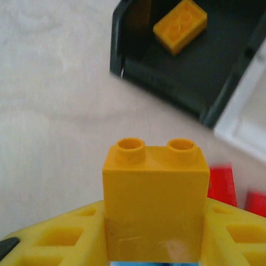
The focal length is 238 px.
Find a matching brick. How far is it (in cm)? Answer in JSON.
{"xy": [180, 26], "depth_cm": 24.9}
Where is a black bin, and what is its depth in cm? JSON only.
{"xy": [219, 67], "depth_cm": 25.1}
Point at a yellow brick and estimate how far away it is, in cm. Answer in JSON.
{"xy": [155, 200], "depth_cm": 7.4}
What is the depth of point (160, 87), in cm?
22.3
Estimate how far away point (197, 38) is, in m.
0.26
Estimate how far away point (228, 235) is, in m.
0.06
